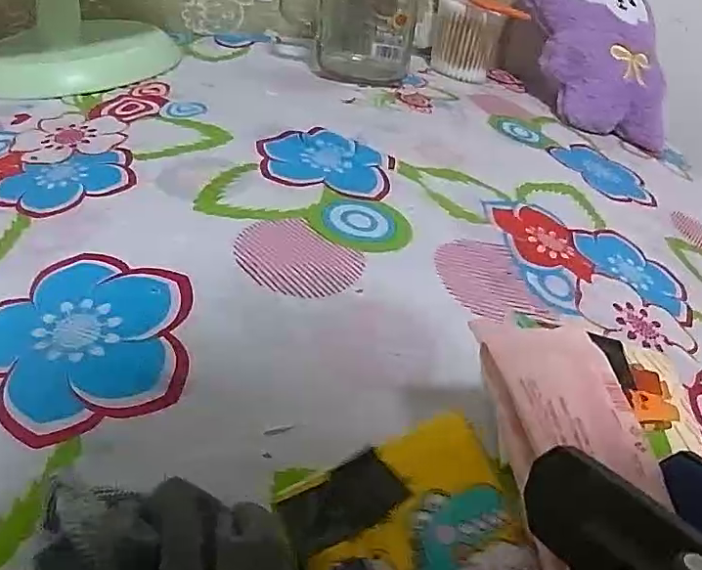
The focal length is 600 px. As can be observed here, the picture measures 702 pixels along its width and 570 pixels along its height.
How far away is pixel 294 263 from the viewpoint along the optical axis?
0.247m

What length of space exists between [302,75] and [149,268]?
11.24 inches

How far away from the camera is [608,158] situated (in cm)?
45.5

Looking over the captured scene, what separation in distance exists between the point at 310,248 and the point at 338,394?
0.270 feet

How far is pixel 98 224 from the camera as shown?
251mm

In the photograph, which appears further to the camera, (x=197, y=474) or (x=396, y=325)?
(x=396, y=325)

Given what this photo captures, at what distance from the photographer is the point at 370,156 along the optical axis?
13.66 inches

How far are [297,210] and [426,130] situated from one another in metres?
0.159

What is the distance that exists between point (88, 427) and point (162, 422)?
0.023 meters

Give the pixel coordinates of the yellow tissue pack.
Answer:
(434, 562)

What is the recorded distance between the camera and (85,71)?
38.7 cm

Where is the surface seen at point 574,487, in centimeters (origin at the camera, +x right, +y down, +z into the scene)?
(4.3, 3.4, 10.2)

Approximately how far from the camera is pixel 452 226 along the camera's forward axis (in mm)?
298

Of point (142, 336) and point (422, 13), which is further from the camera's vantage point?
point (422, 13)

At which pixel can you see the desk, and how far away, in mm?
(297, 337), 212 mm

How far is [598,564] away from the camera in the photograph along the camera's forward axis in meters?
0.087

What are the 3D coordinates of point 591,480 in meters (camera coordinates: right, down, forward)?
(0.045, 0.032, 0.099)

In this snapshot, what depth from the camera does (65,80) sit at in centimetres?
38.0

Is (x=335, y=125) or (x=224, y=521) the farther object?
(x=335, y=125)
